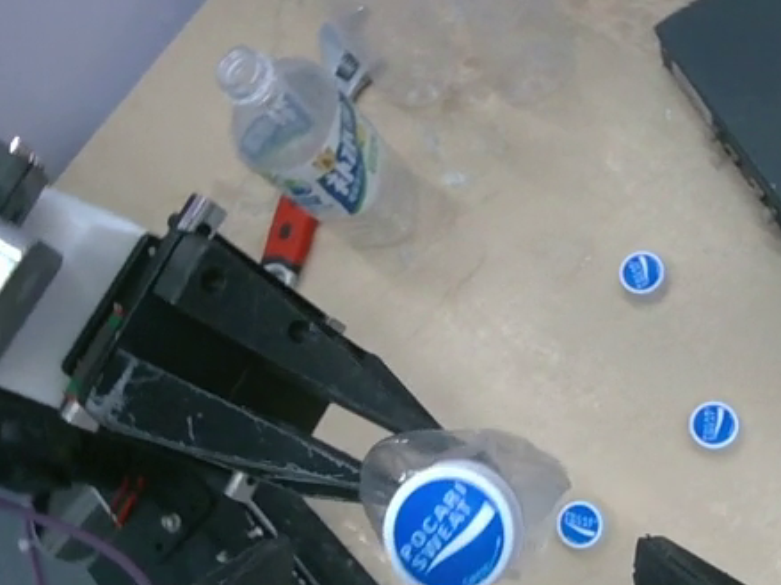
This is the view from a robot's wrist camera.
**Suppose the photo is turned upside down. Does the blue-and-white bottle cap near (454, 511) end up nearer the bottom than the labelled bottle near (308, 143)?**
no

**If the camera were centred on the blue-and-white bottle cap near (454, 511) and should pan to centre the blue cap near (580, 516), which pan direction would be an error, right or left?**
left

**To carry something from the blue cap near (580, 516) over to the labelled bottle near (308, 143), which direction in the camera image does the arm travel, left or right?**
left

**If a vertical line is drawn on the image halfway between the blue-and-white bottle cap near (454, 511) and the labelled bottle near (308, 143), is the labelled bottle near (308, 143) to its right or left?**
left

**If the blue-and-white bottle cap near (454, 511) and the labelled bottle near (308, 143) were slid sideways until both sat on one line of sight from the camera, which would block the view of the other, the labelled bottle near (308, 143) or the blue-and-white bottle cap near (454, 511)?**
the blue-and-white bottle cap

**Is a small cleared corner of the counter enough for the labelled bottle near (308, 143) if it's enough for the blue-and-white bottle cap near (454, 511)?**
no

